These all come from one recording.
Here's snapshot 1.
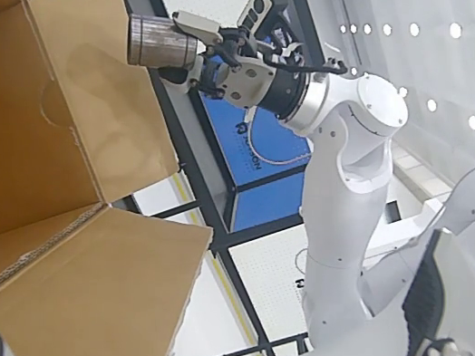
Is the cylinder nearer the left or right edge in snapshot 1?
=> left
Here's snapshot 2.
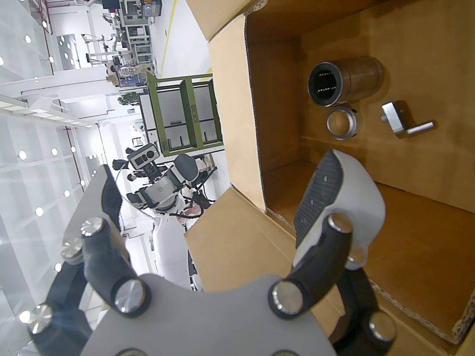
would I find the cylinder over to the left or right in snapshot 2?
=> right
